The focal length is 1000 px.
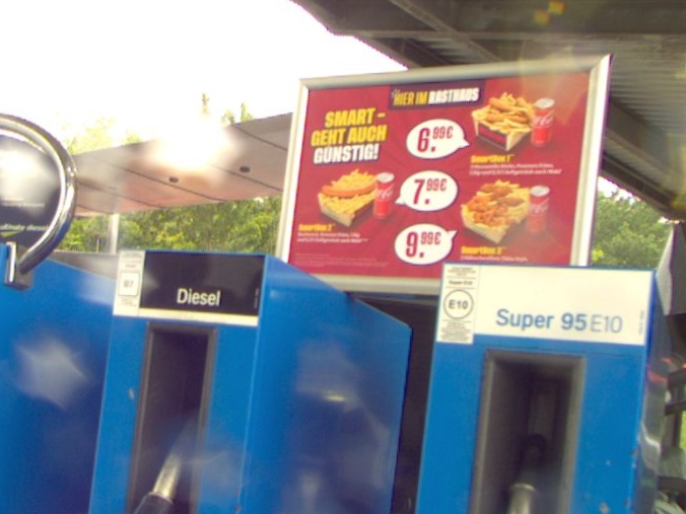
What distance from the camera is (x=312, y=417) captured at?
4.30 feet

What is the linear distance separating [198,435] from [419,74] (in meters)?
0.79

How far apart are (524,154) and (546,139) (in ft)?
0.51

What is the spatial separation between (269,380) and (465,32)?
1.79 ft

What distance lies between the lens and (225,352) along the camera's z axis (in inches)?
47.8

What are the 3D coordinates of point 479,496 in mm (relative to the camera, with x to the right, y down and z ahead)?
(305, 527, 2365)

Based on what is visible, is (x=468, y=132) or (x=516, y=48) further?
(x=468, y=132)

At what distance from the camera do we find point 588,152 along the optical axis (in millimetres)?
1268

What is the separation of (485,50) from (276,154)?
0.28 m

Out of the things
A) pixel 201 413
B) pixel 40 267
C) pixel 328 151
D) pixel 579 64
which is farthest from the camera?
pixel 201 413

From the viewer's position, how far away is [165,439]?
175 cm

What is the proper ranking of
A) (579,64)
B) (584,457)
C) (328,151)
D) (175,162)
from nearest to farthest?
1. (579,64)
2. (328,151)
3. (584,457)
4. (175,162)

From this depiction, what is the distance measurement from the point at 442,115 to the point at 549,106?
195mm

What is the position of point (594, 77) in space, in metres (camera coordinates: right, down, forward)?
(0.31, -0.22, 1.44)

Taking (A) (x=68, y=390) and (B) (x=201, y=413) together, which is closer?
(A) (x=68, y=390)

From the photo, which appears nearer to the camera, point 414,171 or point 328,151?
point 414,171

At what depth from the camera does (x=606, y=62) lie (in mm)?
1400

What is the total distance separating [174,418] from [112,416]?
21cm

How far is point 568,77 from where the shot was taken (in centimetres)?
145

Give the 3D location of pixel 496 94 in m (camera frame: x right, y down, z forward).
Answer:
(0.18, -0.19, 1.33)

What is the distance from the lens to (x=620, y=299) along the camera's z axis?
3.92 ft

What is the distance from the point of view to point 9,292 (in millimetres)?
1245

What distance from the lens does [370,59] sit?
130 cm
